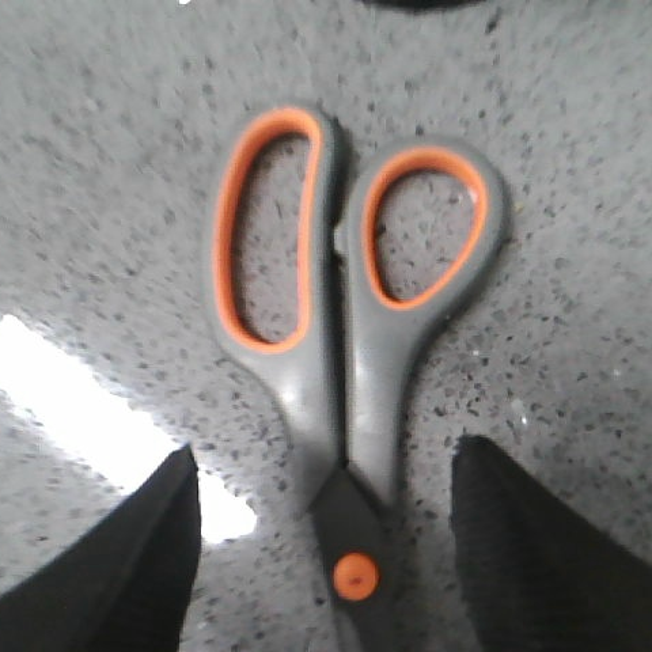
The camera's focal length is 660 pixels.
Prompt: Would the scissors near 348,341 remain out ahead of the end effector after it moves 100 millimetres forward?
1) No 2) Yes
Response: 1)

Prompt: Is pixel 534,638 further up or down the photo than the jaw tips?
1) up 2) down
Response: 2)

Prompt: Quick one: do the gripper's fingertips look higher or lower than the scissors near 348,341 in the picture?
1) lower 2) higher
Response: 1)

